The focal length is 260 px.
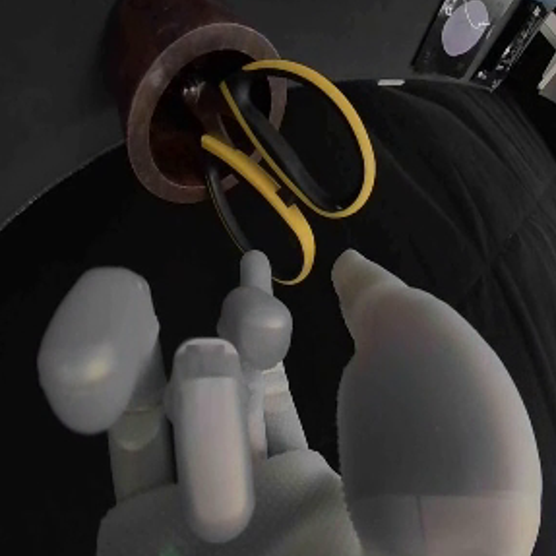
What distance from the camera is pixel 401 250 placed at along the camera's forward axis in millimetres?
595

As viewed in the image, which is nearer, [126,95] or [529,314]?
[126,95]

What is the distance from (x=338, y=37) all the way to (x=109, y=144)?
0.783 feet

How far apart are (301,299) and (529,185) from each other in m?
1.442

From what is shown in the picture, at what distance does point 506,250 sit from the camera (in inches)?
27.60

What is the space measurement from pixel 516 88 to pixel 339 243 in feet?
8.601

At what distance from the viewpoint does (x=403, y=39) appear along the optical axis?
270mm

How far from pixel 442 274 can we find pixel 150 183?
682mm

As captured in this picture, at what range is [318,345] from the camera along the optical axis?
1.464ft

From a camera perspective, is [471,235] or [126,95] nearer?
[126,95]

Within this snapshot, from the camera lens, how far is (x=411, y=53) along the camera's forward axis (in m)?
0.295

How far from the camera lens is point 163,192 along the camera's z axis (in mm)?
135

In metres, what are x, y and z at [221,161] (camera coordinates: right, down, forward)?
(-0.034, -0.056, 0.153)

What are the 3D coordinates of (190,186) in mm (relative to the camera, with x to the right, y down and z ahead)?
(-50, -42, 145)

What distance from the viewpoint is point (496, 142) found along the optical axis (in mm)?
1020

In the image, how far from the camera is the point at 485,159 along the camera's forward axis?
2.955ft

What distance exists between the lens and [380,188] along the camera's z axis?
662 millimetres

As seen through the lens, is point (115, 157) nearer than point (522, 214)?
Yes

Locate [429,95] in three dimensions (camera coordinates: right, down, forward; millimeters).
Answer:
(673, -713, 996)

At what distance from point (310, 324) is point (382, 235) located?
286 millimetres

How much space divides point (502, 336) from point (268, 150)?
0.797 meters

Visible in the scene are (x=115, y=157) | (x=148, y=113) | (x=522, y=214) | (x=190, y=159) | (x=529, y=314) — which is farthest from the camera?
(x=522, y=214)

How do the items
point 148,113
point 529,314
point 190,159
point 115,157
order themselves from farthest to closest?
point 529,314, point 115,157, point 190,159, point 148,113
